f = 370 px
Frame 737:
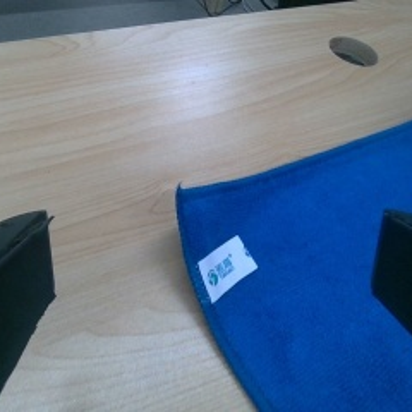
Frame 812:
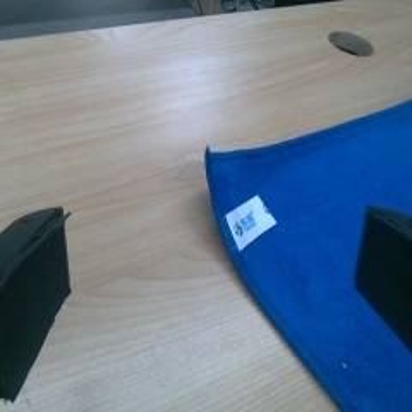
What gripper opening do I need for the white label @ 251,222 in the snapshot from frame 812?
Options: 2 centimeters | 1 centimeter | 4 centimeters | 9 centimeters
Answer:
2 centimeters
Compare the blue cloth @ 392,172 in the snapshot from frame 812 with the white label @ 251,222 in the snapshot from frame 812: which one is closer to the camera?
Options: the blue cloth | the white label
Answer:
the white label
